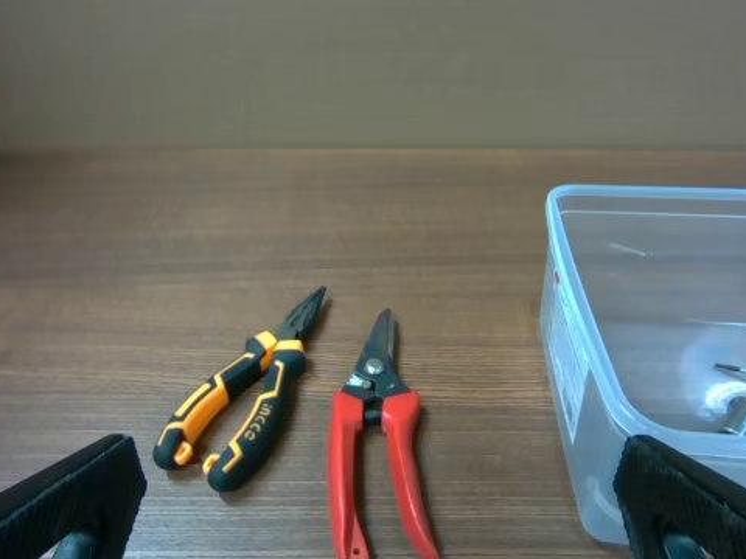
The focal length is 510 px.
To reach the container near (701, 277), the hand has to go right.
The axial distance from the jaws to the container is 22.2 cm.
